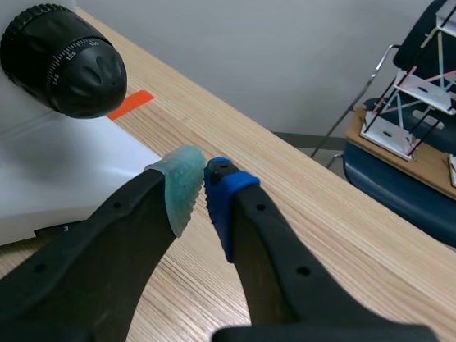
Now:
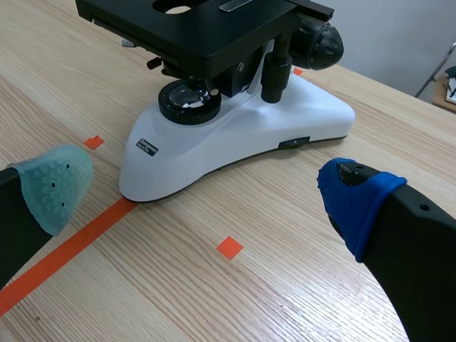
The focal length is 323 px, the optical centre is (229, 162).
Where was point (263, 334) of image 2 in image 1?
out of view
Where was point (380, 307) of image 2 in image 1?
out of view
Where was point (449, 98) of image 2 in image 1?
[364, 133]
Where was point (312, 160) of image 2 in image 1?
hidden
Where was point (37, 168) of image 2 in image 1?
on the gripper
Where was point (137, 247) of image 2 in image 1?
out of view
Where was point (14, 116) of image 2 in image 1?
out of view
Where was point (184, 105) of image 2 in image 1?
out of view
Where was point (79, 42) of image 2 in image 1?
out of view
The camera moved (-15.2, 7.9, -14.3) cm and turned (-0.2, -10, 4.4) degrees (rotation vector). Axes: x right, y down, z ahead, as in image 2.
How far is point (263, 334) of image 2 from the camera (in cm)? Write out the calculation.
In image 1: out of view, so can't triangulate
Estimated depth ≈ 26.6 cm
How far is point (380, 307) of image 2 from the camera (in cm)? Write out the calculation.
In image 1: out of view, so can't triangulate
Estimated depth ≈ 28.7 cm
